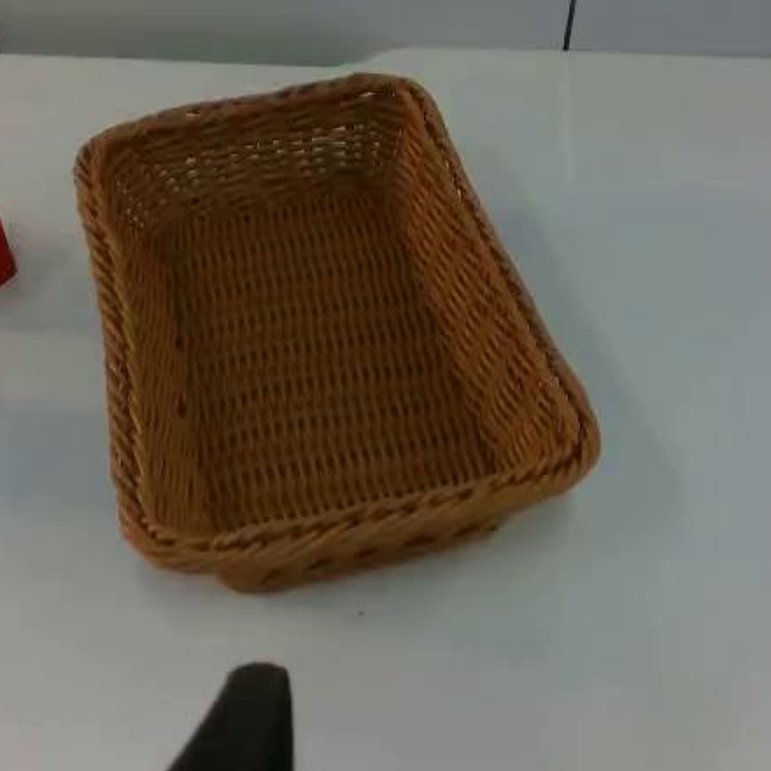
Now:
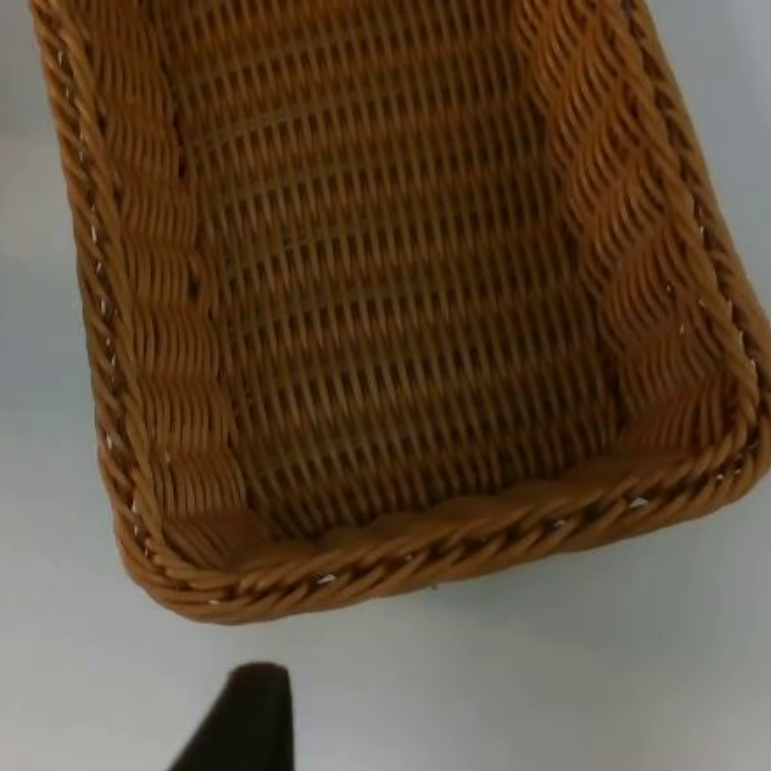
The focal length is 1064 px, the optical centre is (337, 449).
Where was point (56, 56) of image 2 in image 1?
[101, 253]
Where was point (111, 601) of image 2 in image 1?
[103, 625]
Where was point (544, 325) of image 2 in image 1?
[439, 432]
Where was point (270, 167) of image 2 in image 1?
[242, 340]
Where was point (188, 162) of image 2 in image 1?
[183, 339]
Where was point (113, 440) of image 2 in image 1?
[122, 459]
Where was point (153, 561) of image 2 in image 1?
[146, 529]
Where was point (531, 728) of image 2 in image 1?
[440, 708]
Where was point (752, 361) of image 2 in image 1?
[573, 407]
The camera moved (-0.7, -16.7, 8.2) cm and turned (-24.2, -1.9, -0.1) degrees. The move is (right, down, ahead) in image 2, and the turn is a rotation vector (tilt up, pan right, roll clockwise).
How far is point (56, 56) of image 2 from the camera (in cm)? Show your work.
Match in image 1: (101, 253)
Lens distortion: small
Corrected for the turn = (101, 253) rotated by (24.2, 1.9, 0.1) degrees = (97, -283)
Disparity in y = -283 - 56 = -339 px
Pixels from centre = -283 - 449 = -732 px
Depth = (focal length * move down - pixels from centre * move ahead) / disparity = (1064 * (-16.7) - (-732) * 8.2) / (-339) = (-17768.8 - (-6002.4)) / (-339) = -11766.4 / (-339) = 34.7 cm
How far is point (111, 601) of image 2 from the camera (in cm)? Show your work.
Match in image 1: (103, 625)
Lens distortion: small
Corrected for the turn = (103, 625) rotated by (24.2, 1.9, 0.1) degrees = (136, 168)
Disparity in y = 168 - 601 = -433 px
Pixels from centre = 168 - 449 = -281 px
Depth = (focal length * move down - pixels from centre * move ahead) / disparity = (1064 * (-16.7) - (-281) * 8.2) / (-433) = (-17768.8 - (-2304.2)) / (-433) = -15464.6 / (-433) = 35.7 cm
